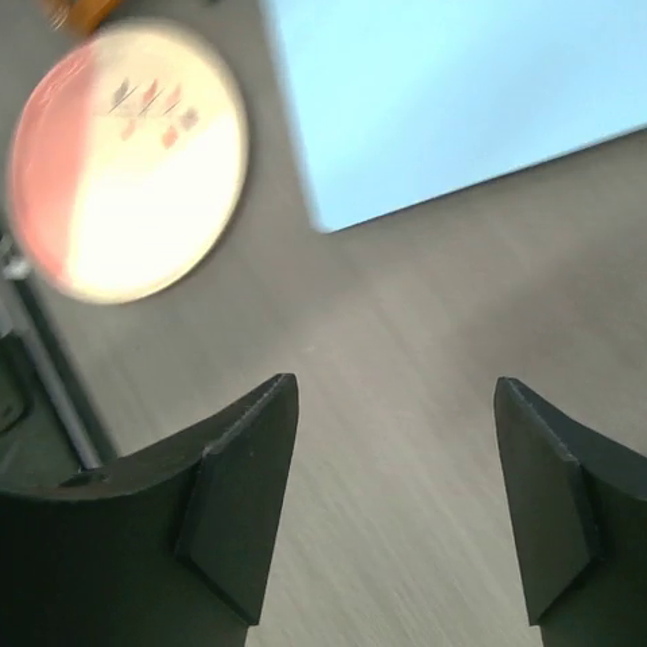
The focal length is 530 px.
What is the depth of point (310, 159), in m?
0.37
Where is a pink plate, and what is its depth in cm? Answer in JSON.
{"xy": [126, 162], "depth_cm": 41.3}
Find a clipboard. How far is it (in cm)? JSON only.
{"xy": [537, 95], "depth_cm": 33.0}
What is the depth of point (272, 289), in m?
0.39
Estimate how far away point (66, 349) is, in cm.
42.3
